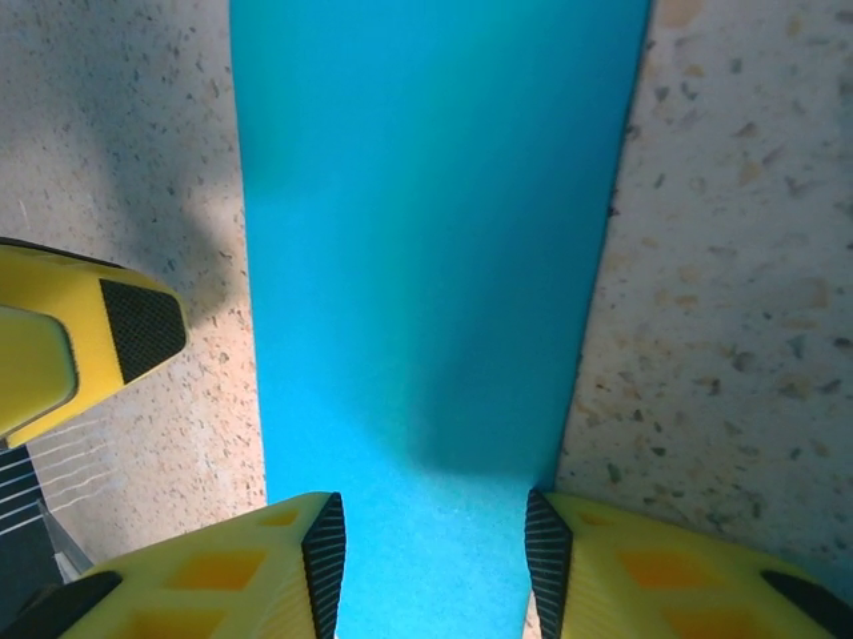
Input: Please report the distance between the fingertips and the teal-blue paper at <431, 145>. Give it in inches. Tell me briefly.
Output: About 2.6 inches from the teal-blue paper at <431, 145>.
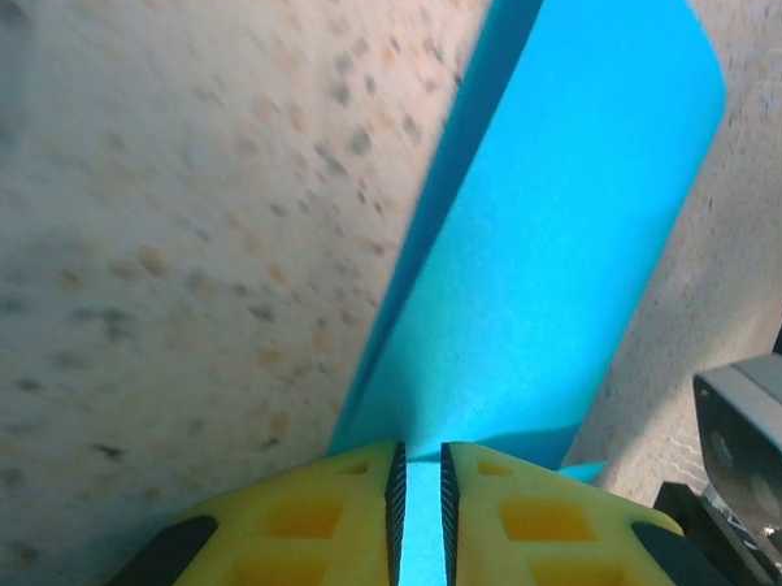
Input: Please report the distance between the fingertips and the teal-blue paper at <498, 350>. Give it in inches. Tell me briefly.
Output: About 1.2 inches from the teal-blue paper at <498, 350>.
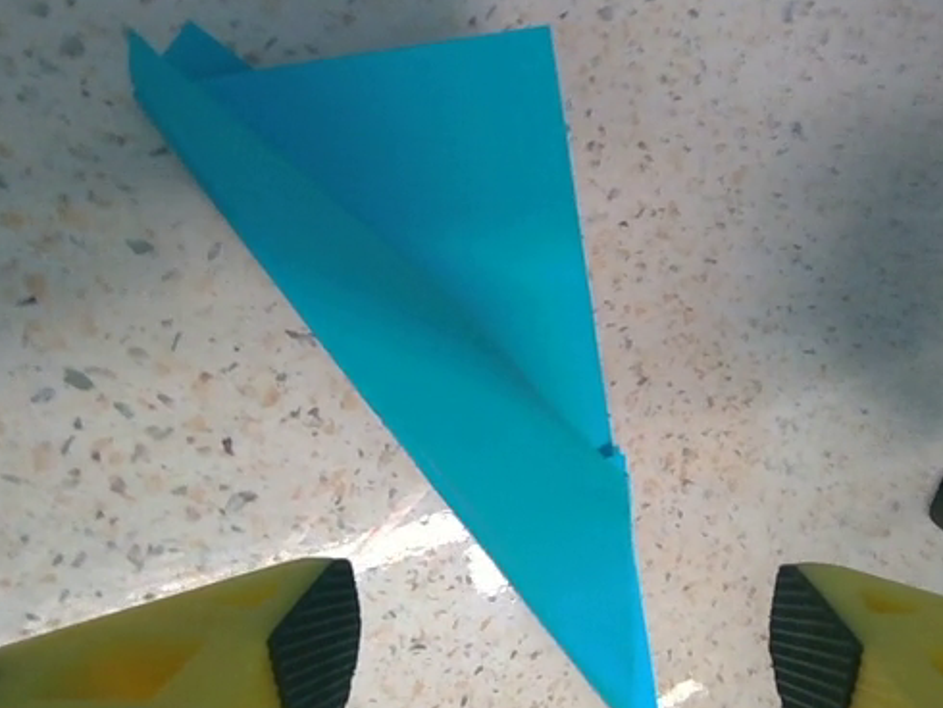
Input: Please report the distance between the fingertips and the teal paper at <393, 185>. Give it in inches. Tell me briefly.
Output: About 3.4 inches from the teal paper at <393, 185>.
